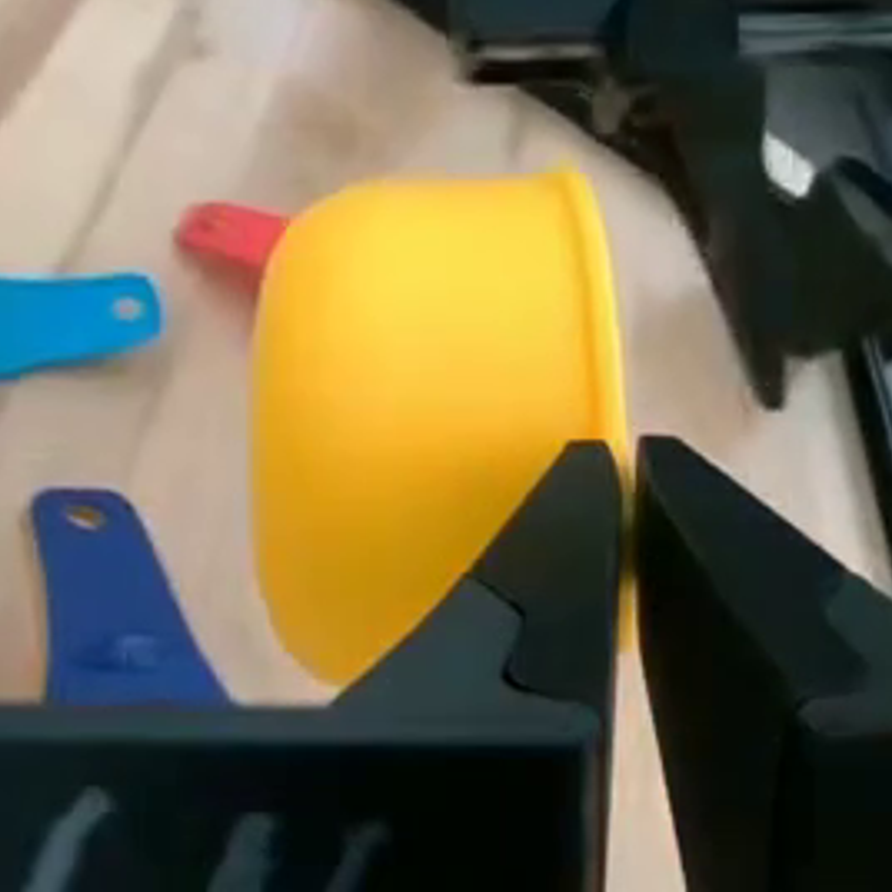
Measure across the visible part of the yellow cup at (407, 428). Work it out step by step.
Real size ≈ 4.1 cm
Opposite edges: (250, 439), (625, 415)
Size in pixels = √((625 − 250)² + (439 − 415)²) = 376 px
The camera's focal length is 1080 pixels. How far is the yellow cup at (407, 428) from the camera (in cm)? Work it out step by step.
Depth = focal length × real size ÷ size in pixels = 1080 × 4.1 ÷ 376 = 11.8 cm
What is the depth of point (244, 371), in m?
0.41
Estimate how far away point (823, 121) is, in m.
3.55
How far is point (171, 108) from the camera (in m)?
0.47
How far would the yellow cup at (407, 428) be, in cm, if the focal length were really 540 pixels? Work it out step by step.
Depth = focal length × real size ÷ size in pixels = 540 × 4.1 ÷ 376 = 5.9 cm
